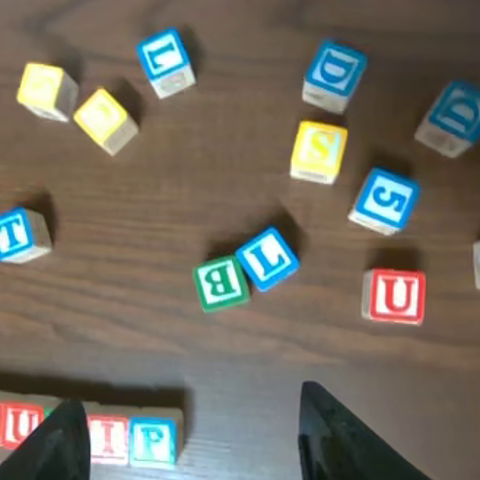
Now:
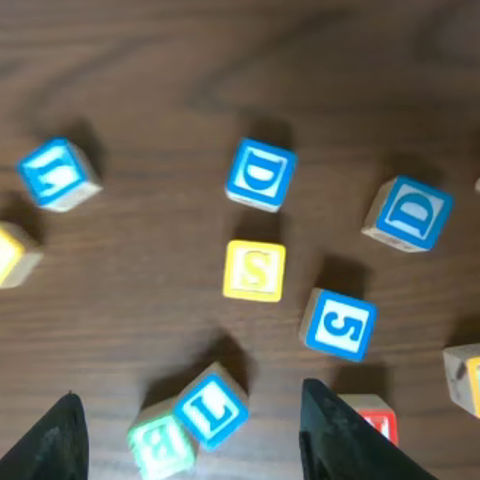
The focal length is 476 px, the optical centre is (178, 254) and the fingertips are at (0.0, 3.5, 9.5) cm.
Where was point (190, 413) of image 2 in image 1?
[249, 258]
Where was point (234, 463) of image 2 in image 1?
[280, 321]
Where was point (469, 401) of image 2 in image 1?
out of view
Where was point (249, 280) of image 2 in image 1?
[314, 154]
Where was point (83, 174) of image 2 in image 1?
[186, 61]
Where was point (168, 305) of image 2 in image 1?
[239, 183]
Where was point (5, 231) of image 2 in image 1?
[115, 100]
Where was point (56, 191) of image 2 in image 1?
[162, 71]
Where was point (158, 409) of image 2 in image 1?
[220, 260]
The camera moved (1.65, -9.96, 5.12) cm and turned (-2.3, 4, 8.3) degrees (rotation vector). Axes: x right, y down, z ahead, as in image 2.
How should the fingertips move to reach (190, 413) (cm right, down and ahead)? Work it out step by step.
Match in image 1: (249, 258)
Lens distortion: small
Corrected for the turn = (249, 258) rotated by (2.3, -4, -8.3) degrees = (214, 231)
Disparity in y = 231 - 413 = -182 px
Pixels from centre = 231 - 254 = -23 px
Depth = (focal length · move down - pixels from centre · move ahead) / disparity = (476 · (-9.96) - (-23) · 5.12) / (-182) = (-4740.96 - (-117.76)) / (-182) = -4623.2 / (-182) = 25.4 cm
Right of the camera = (x - centre x) · depth / focal length = (190 - 178) · 25.4 / 476 = 0.6 cm
Down from the camera = (y - centre y) · depth / focal length = (413 - 254) · 25.4 / 476 = 8.5 cm
From the fingertips = (right, down, depth) - fingertips = (0.6, 8.5, 25.4) - (0.0, 3.5, 9.5) = (0.6, 5.0, 15.9) cm
If I closed now, would that point be between the fingertips? no
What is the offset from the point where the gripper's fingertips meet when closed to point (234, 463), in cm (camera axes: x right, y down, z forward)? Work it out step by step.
Match in image 1: (280, 321)
Lens distortion: small
Corrected for the turn = (280, 321) rotated by (2.3, -4, -8.3) degrees = (252, 288)
Disparity in y = 288 - 463 = -175 px
Pixels from centre = 288 - 254 = 34 px
Depth = (focal length · move down - pixels from centre · move ahead) / disparity = (476 · (-9.96) - 34 · 5.12) / (-175) = (-4740.96 - 174.08) / (-175) = -4915.04 / (-175) = 28.1 cm
Right of the camera = (x - centre x) · depth / focal length = (234 - 178) · 28.1 / 476 = 3.3 cm
Down from the camera = (y - centre y) · depth / focal length = (463 - 254) · 28.1 / 476 = 12.3 cm
From the fingertips = (right, down, depth) - fingertips = (3.3, 12.3, 28.1) - (0.0, 3.5, 9.5) = (3.3, 8.8, 18.6) cm
If I closed now, would that point be between the fingertips? no
